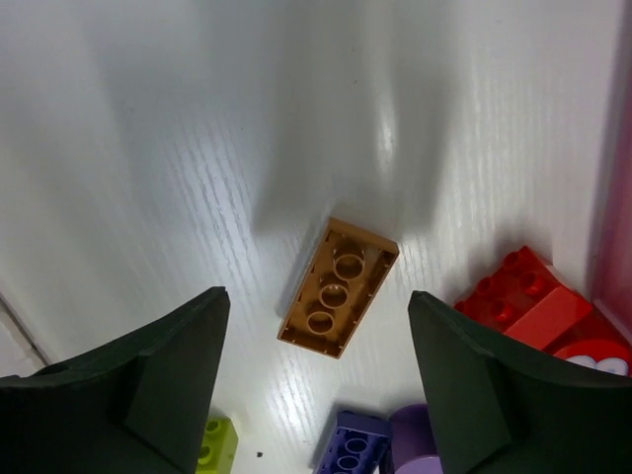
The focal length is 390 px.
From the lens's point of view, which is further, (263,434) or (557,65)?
(263,434)

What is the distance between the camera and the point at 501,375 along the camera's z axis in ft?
0.244

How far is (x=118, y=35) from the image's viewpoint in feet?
0.445

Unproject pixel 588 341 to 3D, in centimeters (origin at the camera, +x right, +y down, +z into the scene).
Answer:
(10.5, 3.9, 15.2)

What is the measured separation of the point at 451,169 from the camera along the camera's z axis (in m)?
0.154

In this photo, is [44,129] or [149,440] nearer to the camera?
[149,440]

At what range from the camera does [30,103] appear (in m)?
0.147

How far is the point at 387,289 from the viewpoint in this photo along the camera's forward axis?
0.593ft

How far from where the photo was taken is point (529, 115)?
0.470ft

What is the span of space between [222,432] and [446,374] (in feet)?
0.530

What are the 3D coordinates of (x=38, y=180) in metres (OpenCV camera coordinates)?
(-0.120, -0.026, 0.161)

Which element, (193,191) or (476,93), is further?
(193,191)

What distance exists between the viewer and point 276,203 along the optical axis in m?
0.163

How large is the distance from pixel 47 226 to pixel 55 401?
5.84 inches

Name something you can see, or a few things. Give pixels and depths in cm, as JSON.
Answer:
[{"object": "orange brick", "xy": [338, 287], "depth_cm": 17.6}, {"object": "purple brick", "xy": [353, 445], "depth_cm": 21.9}, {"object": "yellow-green brick", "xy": [217, 442], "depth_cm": 21.3}]

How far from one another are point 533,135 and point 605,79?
0.094 feet

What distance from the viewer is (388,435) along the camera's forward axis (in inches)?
8.19

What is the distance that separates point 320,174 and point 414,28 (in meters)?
0.061
